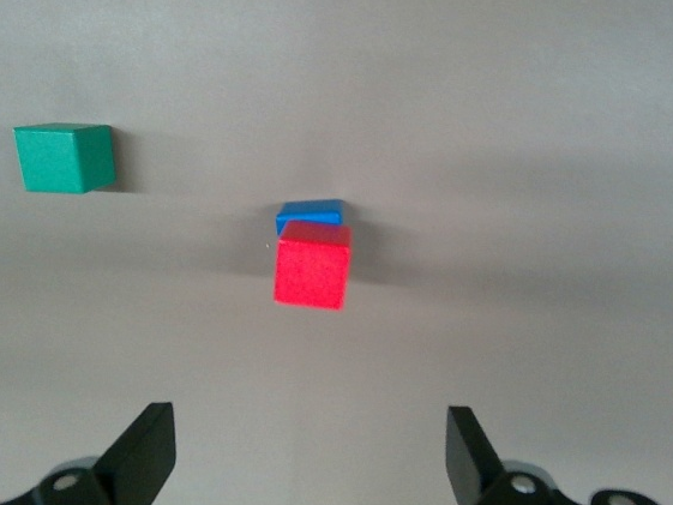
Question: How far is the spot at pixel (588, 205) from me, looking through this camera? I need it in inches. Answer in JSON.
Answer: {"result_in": 15.3}

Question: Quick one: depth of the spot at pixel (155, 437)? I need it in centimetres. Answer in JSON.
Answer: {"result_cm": 13.7}

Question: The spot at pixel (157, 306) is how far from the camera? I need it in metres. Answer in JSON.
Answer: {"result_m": 0.446}

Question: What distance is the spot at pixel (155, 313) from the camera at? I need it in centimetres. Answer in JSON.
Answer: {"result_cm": 44.9}

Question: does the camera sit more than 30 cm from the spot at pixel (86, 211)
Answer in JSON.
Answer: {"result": true}

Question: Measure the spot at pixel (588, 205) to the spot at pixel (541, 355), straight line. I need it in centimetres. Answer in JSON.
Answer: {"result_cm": 14.8}

